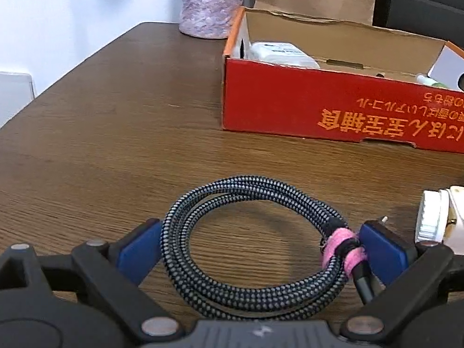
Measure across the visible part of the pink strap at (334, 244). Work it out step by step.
Physical span ≈ 1.8 cm
Edge pixels: (322, 257), (349, 229)
Span in the image = sqrt((349 - 322)^2 + (257 - 229)^2) = 39 px
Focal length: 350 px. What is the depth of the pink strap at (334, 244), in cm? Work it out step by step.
Depth = focal length * physical span / span in the image = 350 * 1.8 / 39 = 16.2 cm
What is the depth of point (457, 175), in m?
0.301
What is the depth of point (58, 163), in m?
0.253
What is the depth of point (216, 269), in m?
0.193
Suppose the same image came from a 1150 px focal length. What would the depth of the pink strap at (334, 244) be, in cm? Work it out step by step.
Depth = focal length * physical span / span in the image = 1150 * 1.8 / 39 = 53.1 cm
